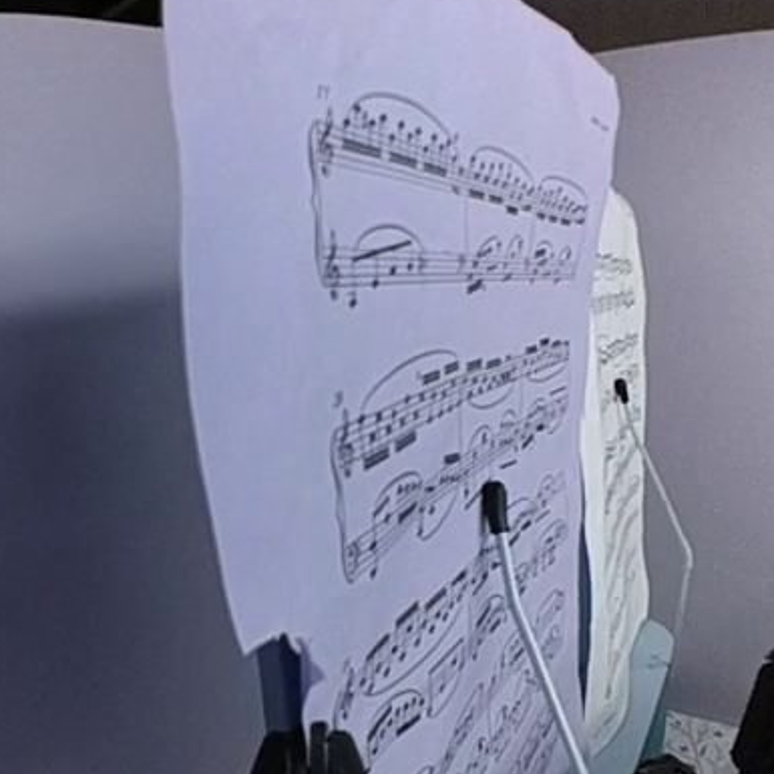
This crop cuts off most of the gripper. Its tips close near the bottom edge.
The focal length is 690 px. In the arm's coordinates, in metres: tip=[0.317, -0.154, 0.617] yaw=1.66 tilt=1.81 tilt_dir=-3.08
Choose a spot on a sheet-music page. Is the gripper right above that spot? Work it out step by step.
Sheet-music page: at (395, 133)
Going straight down, the gripper lands at: (307, 758)
Gap right in the picture: about 0.025 m
Gap up in the picture: about 0.037 m
Picture right, in the arm's axes = (cos(yaw), sin(yaw)) = (cos(1.66), sin(1.66)) = (-0.089, 0.996)
Picture up, in the arm's axes = (-sin(yaw), cos(yaw)) = (-0.996, -0.089)
Move = gap right * picture right + gap up * picture up = 0.025 * (-0.089, 0.996) + 0.037 * (-0.996, -0.089) = (-0.039, 0.022) m
Target = tip + move = (0.317, -0.154) + (-0.039, 0.022) = (0.278, -0.132) m
Distance to move = sqrt((-0.039)^2 + 0.022^2) = 0.045 m
Lined up (within 0.02 m)? 0.045 >= 0.02, so no
